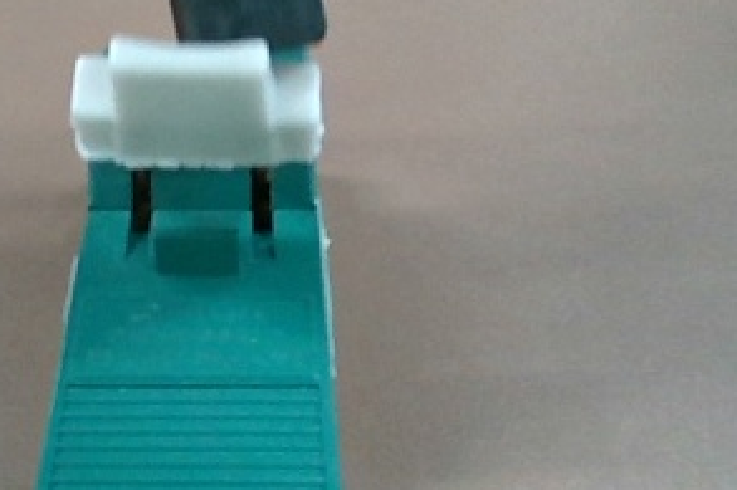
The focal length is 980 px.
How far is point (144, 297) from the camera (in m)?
0.17
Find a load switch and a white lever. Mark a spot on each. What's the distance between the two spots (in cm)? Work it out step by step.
Load switch: at (189, 433), depth ≈ 14.5 cm
White lever: at (189, 104), depth ≈ 15.7 cm
Gap across the image ≈ 5.1 cm
Depth gap = 15.7 - 14.5 = 1.2 cm
Straight-line distance = √(gap across the image² + depth gap²) = √(5.1² + 1.2²) = 5.2 cm
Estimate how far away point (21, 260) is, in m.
0.22
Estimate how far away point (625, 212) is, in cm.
22.8
